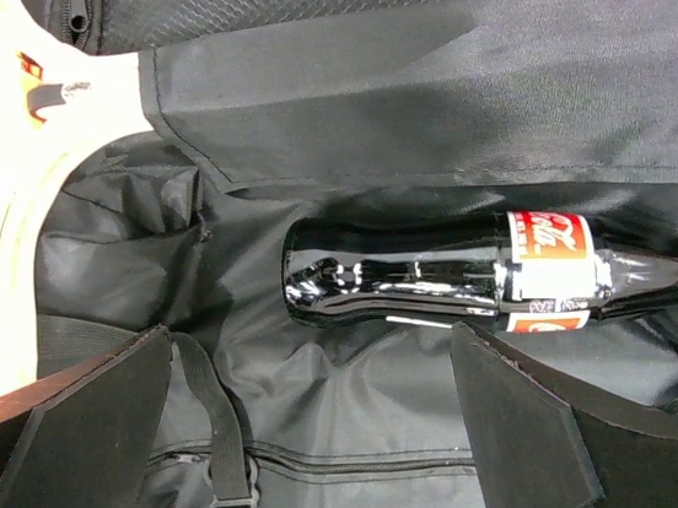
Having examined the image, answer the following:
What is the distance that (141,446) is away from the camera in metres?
0.12

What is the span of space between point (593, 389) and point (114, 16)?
0.24m

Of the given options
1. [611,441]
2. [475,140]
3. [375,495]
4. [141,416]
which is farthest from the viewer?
[375,495]

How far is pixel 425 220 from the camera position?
250 millimetres

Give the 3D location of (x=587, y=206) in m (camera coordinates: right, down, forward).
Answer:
(0.118, -0.022, 0.232)

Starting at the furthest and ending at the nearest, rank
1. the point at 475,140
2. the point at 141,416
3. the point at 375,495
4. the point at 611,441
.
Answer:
the point at 375,495, the point at 475,140, the point at 141,416, the point at 611,441

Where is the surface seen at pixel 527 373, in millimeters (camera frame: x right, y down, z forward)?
(39, 25, 99)

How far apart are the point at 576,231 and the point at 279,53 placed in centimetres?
14.9

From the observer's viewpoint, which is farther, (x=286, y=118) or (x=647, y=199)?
(x=647, y=199)

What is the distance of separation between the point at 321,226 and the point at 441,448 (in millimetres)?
139

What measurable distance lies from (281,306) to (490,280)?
0.12 metres

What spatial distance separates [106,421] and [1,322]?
0.517 ft

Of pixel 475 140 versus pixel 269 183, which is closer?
pixel 475 140

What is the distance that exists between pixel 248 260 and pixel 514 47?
0.19 meters

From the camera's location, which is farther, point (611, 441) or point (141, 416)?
point (141, 416)

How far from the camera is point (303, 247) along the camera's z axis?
24.7 centimetres

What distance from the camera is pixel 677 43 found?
159 mm

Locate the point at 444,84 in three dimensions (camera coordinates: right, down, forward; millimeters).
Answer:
(37, -61, 176)

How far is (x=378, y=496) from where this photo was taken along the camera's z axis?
268 mm

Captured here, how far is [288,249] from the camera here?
0.25m

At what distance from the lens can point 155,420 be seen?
131 millimetres

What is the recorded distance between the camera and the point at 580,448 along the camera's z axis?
2.86 inches

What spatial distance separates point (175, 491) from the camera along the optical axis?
11.73 inches
